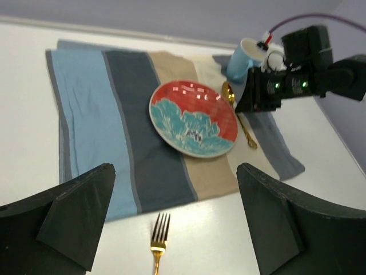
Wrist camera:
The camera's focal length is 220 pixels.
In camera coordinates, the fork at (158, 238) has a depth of 0.374 m.
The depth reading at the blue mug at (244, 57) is 0.583 m.
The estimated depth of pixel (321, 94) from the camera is 0.384 m.
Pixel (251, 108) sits 0.503 m from the camera.
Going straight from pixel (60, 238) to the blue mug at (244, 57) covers 0.595 m.
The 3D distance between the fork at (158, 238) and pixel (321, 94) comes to 0.372 m.
